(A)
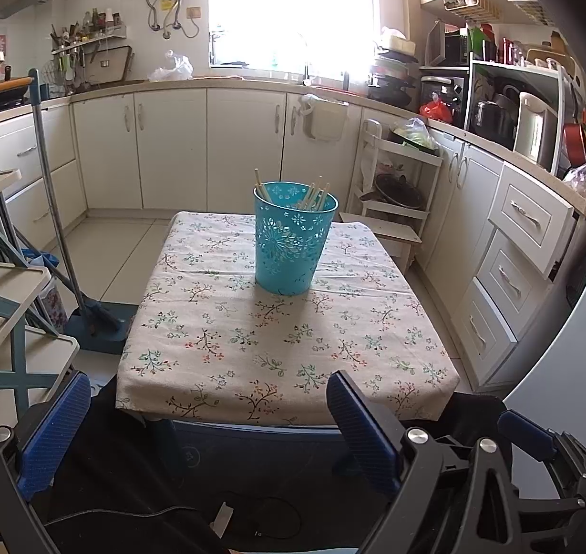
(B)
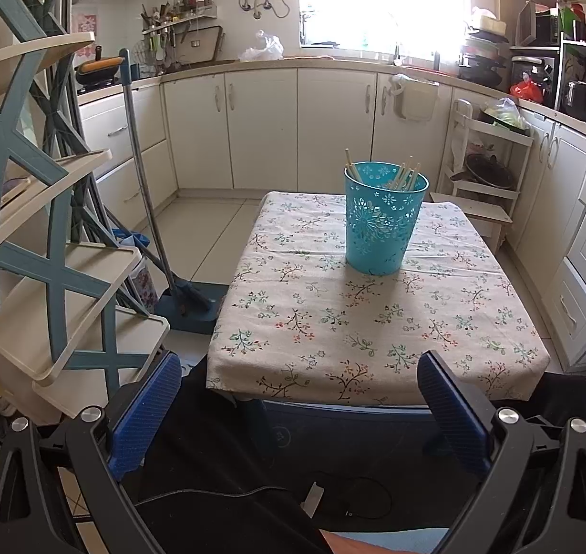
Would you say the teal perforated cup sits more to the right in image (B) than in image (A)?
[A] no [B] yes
[B] yes
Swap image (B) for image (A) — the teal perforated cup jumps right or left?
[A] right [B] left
[B] left
